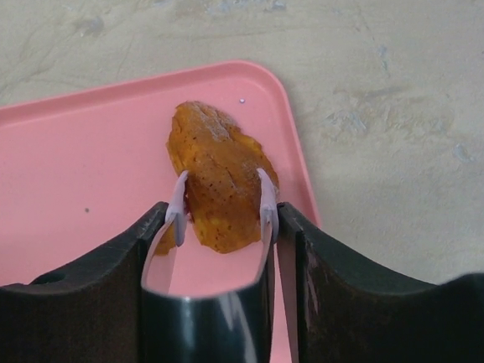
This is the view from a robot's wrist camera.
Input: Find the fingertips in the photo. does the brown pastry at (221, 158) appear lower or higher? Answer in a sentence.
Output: The brown pastry at (221, 158) is higher in the photo.
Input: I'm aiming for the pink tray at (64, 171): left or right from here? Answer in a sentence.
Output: It's left for the pink tray.
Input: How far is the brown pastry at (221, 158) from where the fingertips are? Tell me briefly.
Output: roughly 4.2 cm
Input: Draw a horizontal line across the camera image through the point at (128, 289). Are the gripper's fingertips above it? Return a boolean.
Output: True.
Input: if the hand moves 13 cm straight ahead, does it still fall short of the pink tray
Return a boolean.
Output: false
